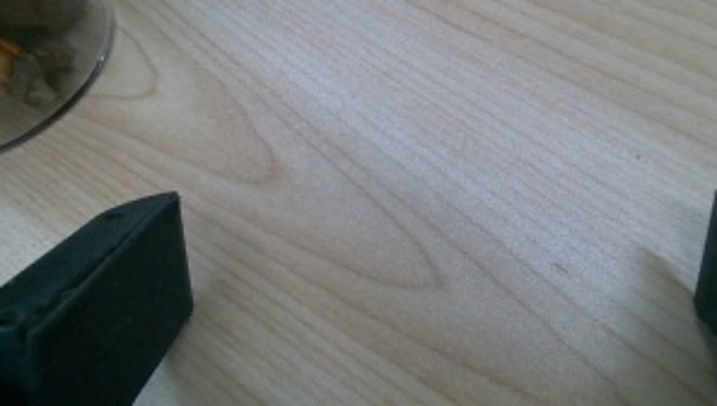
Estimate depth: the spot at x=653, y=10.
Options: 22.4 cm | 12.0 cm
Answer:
12.0 cm
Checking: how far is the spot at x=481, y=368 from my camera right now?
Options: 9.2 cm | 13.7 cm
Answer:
9.2 cm
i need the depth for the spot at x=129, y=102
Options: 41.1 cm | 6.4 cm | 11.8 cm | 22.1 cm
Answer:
11.8 cm
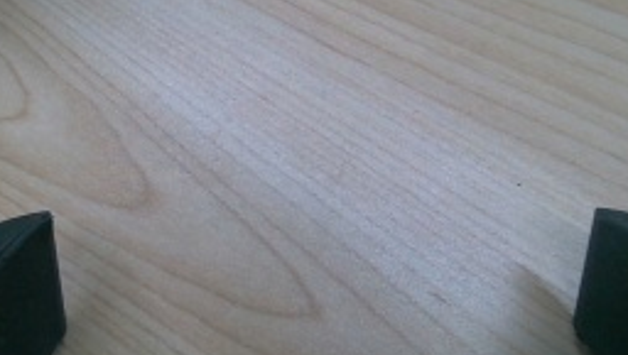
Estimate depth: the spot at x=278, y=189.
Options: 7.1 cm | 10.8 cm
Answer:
10.8 cm
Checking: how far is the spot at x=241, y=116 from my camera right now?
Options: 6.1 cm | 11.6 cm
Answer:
11.6 cm
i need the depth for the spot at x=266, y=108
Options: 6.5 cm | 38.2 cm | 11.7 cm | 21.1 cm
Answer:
11.7 cm
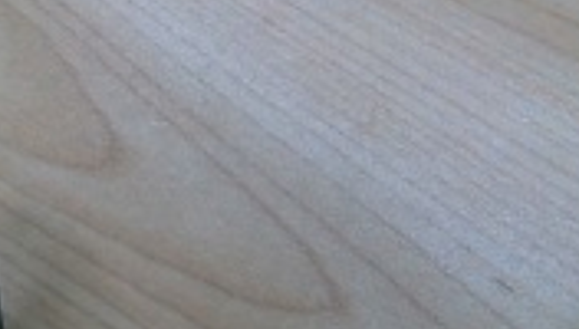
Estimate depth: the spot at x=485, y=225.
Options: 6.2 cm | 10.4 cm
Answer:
10.4 cm
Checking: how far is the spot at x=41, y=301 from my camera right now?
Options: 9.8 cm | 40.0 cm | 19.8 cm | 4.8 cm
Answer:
9.8 cm
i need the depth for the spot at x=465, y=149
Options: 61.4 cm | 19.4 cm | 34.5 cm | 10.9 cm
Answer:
10.9 cm
